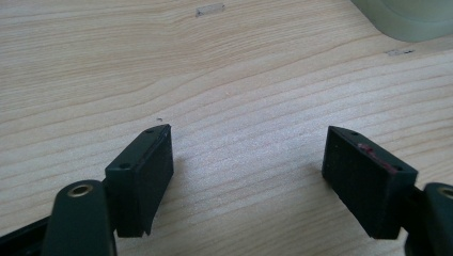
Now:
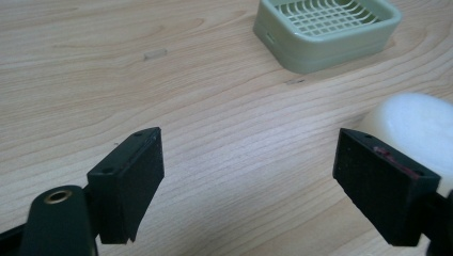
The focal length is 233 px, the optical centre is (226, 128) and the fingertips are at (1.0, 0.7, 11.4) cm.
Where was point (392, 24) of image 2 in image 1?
out of view
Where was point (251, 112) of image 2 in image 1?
[340, 90]
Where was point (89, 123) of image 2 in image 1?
[127, 89]
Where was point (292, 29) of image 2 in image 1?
out of view
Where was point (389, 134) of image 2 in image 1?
out of view
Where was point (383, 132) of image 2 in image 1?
out of view
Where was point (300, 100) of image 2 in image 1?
[411, 78]
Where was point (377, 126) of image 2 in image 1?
out of view
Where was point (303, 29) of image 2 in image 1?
out of view
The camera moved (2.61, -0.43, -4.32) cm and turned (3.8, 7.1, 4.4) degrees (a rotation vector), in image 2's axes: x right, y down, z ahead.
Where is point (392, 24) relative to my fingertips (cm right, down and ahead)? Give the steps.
Same point in image 1: out of view, so can't triangulate
Depth by eye ≈ 20.5 cm
Right of the camera ≈ 14.8 cm
Down from the camera ≈ -9.3 cm
Offset = (right, down, depth) - fingertips = (14.8, -9.3, 20.5) - (1.0, 0.7, 11.4) = (13.8, -10.0, 9.1) cm
Between the fingers? no
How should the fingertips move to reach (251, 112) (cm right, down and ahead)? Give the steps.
Same point in image 1: (340, 90)
Lens distortion: small
With the camera's turn undone = (340, 90) rotated by (-3.8, -7.1, -4.4) degrees = (303, 100)
Parallax in x = 303 - 251 = 52 px
Pixels from centre = 303 - 226 = 77 px
Depth = (focal length * move right - pixels from centre * move ahead) / parallax = (233 * 2.61 - 77 * (-4.32)) / 52 = (608.13 - (-332.64)) / 52 = 940.77 / 52 = 18.1 cm
Right of the camera = (x - centre x) * depth / focal length = (251 - 226) * 18.1 / 233 = 1.9 cm
Down from the camera = (y - centre y) * depth / focal length = (112 - 128) * 18.1 / 233 = -1.2 cm
Offset = (right, down, depth) - fingertips = (1.9, -1.2, 18.1) - (1.0, 0.7, 11.4) = (0.9, -1.9, 6.7) cm
Between the fingers? no
